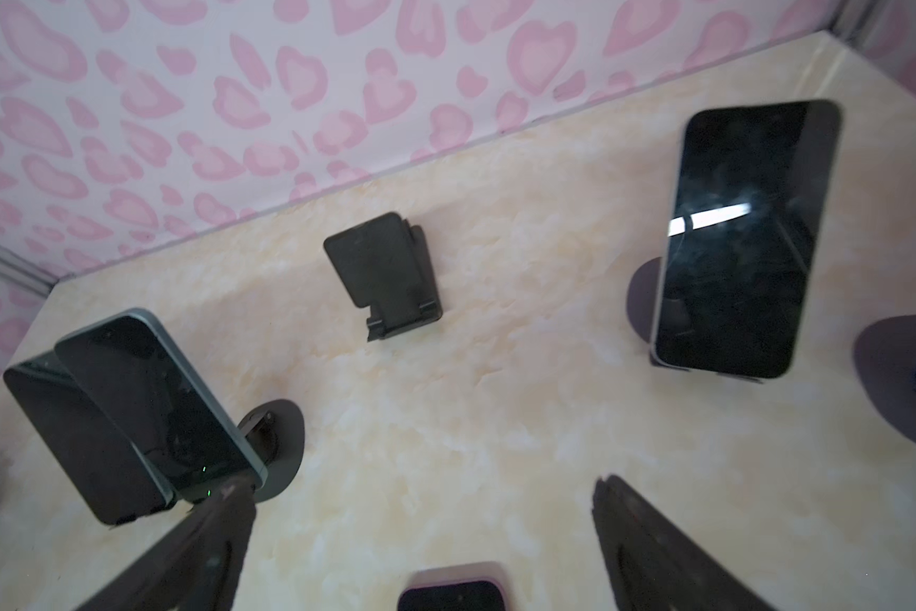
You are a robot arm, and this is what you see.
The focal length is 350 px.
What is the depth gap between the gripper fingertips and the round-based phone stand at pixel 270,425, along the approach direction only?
around 18.3 cm

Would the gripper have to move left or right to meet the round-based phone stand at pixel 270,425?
left

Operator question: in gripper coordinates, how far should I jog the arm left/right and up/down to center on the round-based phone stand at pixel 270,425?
left by 13.6 cm; down by 16.0 cm

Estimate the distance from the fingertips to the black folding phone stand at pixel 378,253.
around 21.4 cm

